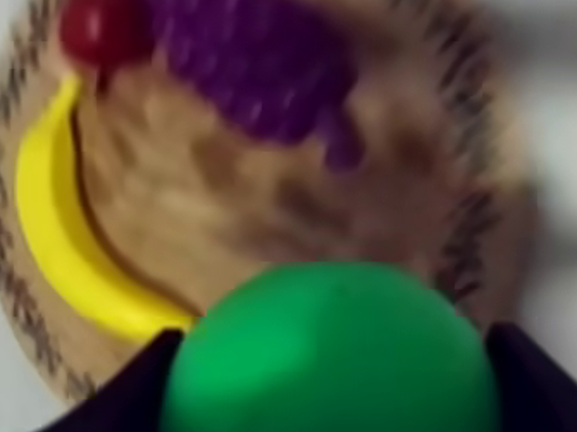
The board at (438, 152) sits 28.2 centimetres from the camera.
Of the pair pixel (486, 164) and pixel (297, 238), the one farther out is pixel (297, 238).
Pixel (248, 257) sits 32.6 centimetres from the camera.
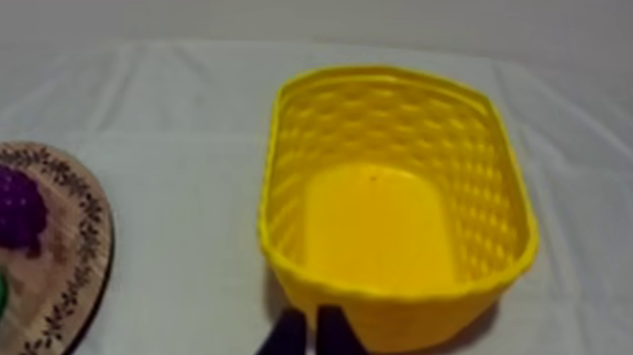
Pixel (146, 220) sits 43.9 centimetres from the camera.
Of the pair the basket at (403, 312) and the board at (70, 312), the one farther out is the board.
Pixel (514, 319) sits 38.3 centimetres from the camera.
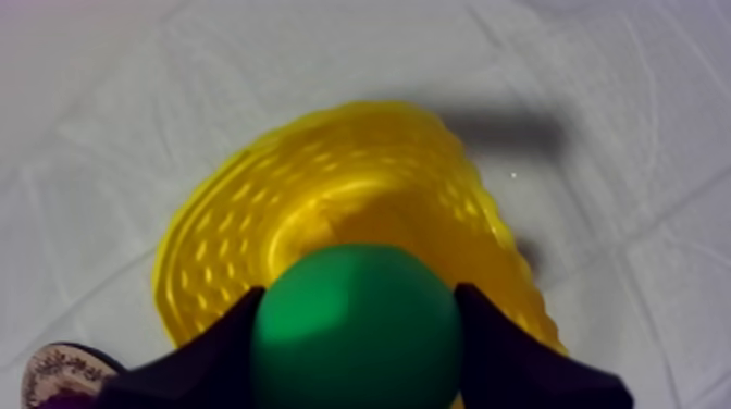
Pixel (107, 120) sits 33.9 centimetres from the camera.
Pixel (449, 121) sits 28.9 centimetres from the camera.
